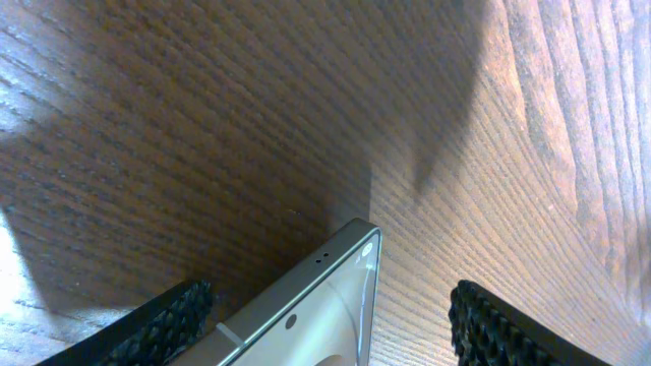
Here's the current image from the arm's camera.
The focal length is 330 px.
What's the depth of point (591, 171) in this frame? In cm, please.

approx. 17.9 centimetres

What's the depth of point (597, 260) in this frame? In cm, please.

approx. 23.1 centimetres

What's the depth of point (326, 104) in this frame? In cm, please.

approx. 9.3 centimetres

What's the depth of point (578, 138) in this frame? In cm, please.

approx. 16.1 centimetres

